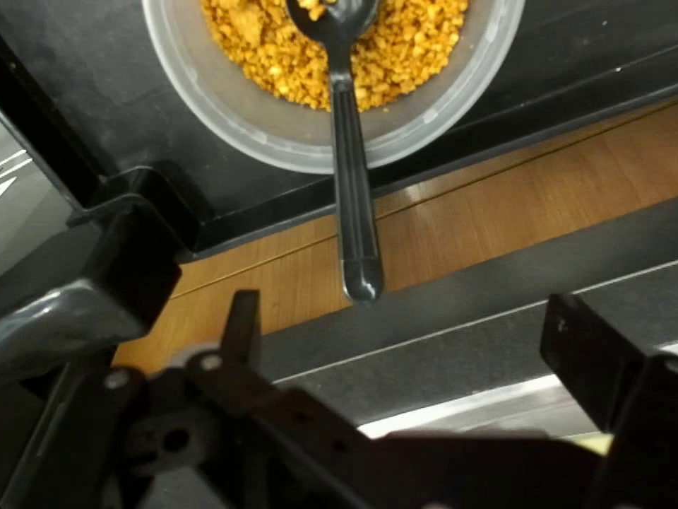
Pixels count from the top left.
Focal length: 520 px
range to the spot at pixel (x=108, y=205): 23.0 centimetres
farther from viewpoint the curved black cart handle at (x=32, y=324) vs the spot at pixel (x=52, y=114): the spot at pixel (x=52, y=114)
the spot at pixel (x=495, y=201) camera distance: 35.8 centimetres
estimated depth of the spot at pixel (x=130, y=434): 9.0 centimetres
the spot at pixel (x=105, y=112) → the curved black cart handle at (x=32, y=324) length: 9.8 centimetres
depth reading for the spot at pixel (x=105, y=112): 22.8 centimetres
